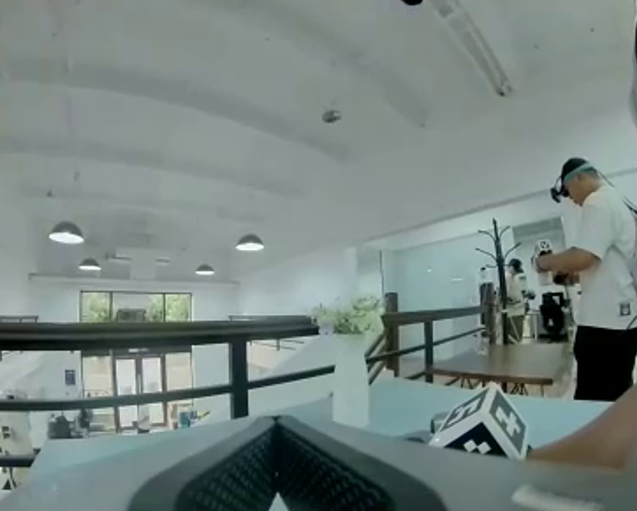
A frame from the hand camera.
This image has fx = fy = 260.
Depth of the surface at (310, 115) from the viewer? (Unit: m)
Along the camera's viewing axis, the surface at (310, 115) is 3.582 m out.

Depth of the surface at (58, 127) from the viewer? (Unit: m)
Along the camera's viewing axis, the surface at (58, 127) is 2.498 m out.

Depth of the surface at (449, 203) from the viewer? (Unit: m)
Along the camera's viewing axis, the surface at (449, 203) is 3.348 m out.

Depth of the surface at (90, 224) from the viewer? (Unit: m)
Along the camera's viewing axis, the surface at (90, 224) is 4.568 m out.

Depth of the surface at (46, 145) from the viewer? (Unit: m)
Along the camera's viewing axis, the surface at (46, 145) is 2.660 m out.

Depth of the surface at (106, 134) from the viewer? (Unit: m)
Along the camera's viewing axis, the surface at (106, 134) is 2.985 m out.

